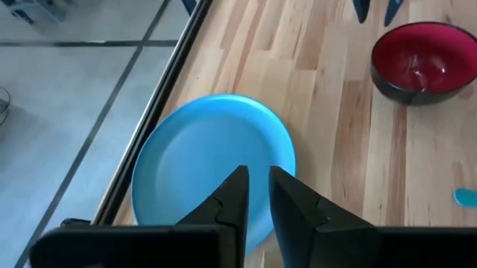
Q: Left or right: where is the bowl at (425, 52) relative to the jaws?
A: right
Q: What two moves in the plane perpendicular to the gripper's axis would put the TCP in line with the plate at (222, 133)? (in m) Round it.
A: left by 0.04, then down by 0.07
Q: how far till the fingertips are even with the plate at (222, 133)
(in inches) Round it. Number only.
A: 11
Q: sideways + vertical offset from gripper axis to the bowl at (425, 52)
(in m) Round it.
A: right by 0.23, then up by 0.05
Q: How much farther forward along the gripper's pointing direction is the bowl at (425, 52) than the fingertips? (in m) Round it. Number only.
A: 0.24
